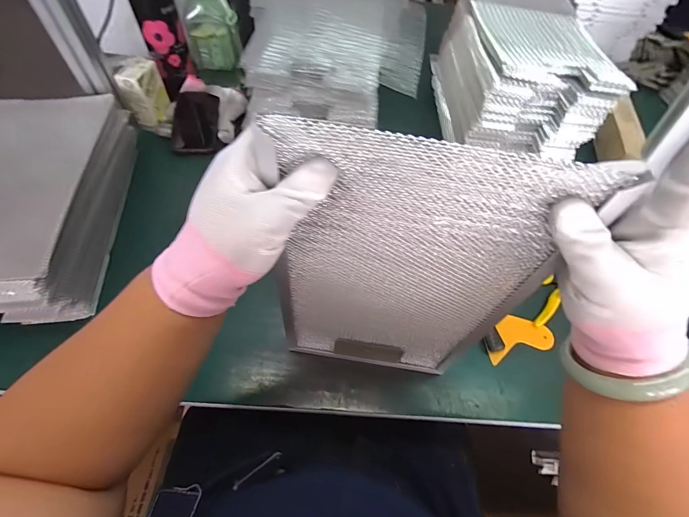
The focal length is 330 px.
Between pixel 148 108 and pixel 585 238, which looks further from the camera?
pixel 148 108

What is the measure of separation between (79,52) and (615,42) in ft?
3.74

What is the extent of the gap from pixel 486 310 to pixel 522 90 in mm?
396

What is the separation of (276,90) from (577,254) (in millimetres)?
537

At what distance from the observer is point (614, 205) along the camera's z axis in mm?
186

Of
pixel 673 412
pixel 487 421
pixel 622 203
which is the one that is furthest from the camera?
pixel 487 421

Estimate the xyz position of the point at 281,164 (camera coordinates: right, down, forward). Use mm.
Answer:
(-37, -55, 196)

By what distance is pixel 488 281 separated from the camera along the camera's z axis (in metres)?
0.27

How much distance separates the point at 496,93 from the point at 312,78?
11.40 inches

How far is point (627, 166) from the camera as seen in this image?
0.18 metres

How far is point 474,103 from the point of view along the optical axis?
563 millimetres

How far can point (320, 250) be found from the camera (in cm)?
27.1

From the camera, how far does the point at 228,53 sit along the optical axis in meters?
0.69

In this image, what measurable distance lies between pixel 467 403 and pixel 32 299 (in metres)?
0.54

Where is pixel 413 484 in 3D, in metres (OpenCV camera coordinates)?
(0.089, 0.290, 0.430)

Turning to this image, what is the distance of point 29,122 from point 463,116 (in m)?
0.77

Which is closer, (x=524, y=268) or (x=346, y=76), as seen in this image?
(x=524, y=268)

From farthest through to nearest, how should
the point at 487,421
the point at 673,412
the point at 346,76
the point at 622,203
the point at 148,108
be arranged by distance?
the point at 148,108 > the point at 346,76 > the point at 487,421 > the point at 673,412 > the point at 622,203

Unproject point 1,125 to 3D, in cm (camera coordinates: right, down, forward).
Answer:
(-56.4, -21.9, 55.1)

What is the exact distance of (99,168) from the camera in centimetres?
49.7

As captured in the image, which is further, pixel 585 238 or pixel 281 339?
pixel 281 339

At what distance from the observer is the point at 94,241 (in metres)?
0.48

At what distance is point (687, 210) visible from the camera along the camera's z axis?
0.16m
